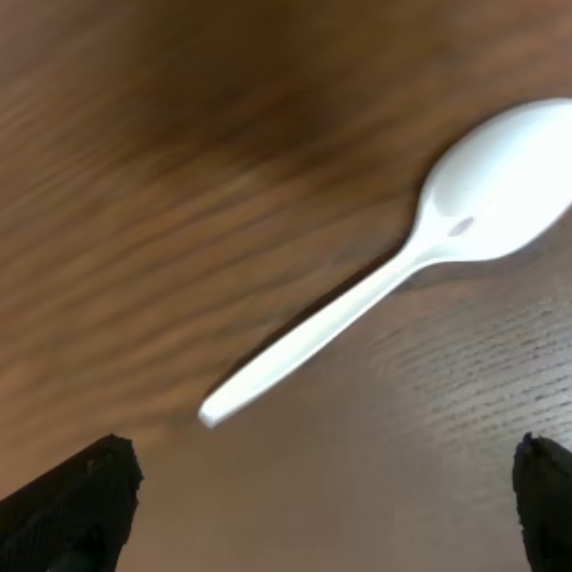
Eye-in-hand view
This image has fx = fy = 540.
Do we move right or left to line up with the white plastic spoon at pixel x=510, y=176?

Right.

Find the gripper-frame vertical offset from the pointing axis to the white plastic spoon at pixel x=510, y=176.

Up 1.1 inches.

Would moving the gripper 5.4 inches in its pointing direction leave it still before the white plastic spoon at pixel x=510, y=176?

Nope.

